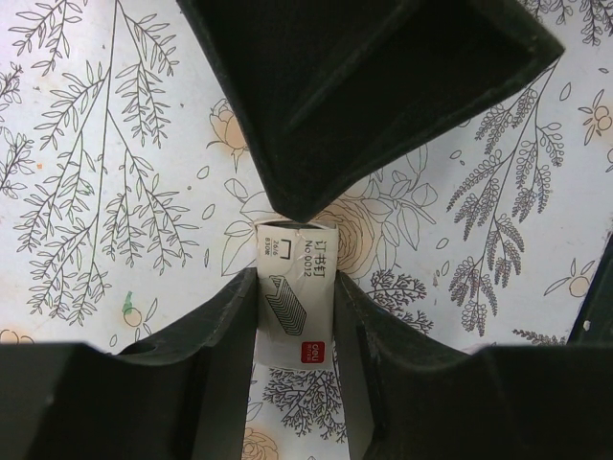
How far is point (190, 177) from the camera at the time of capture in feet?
0.485

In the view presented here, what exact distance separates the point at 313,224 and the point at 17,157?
12.2cm

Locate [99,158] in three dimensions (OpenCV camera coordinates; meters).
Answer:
(-0.079, -0.030, 0.148)

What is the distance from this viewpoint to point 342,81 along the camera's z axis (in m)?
0.077

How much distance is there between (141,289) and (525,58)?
0.150 m

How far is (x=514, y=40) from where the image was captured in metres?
0.061

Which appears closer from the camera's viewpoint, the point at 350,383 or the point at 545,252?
the point at 350,383

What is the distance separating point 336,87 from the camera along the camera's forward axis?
0.078m

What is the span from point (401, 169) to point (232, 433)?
0.348ft

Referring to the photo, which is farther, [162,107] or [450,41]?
[162,107]

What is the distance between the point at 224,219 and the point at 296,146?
0.066 metres

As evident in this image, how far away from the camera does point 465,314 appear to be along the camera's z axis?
0.501 ft

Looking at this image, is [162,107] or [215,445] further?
[162,107]

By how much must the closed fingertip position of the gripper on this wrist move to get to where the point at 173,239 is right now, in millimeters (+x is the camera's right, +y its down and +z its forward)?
(-49, -16, 3)

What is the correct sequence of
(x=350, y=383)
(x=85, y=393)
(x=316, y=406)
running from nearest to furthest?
(x=85, y=393) < (x=350, y=383) < (x=316, y=406)

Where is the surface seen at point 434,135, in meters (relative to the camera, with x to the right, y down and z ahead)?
(0.028, -0.021, 0.079)

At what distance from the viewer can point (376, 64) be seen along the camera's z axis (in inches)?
2.94

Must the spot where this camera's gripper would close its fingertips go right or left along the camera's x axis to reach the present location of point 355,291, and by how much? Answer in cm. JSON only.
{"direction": "right", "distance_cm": 1.9}

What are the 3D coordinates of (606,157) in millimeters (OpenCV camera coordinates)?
(116, -29, 140)

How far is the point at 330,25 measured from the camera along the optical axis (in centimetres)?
7.0

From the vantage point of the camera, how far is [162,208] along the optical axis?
150 millimetres

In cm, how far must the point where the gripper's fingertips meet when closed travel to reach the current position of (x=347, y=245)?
2.4

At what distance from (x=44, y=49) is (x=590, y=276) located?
0.230 m

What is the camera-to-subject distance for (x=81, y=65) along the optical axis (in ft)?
0.466

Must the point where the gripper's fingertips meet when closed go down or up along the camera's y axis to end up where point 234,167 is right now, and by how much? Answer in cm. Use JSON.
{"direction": "up", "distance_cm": 4.4}

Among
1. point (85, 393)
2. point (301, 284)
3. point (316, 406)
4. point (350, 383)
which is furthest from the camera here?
point (316, 406)
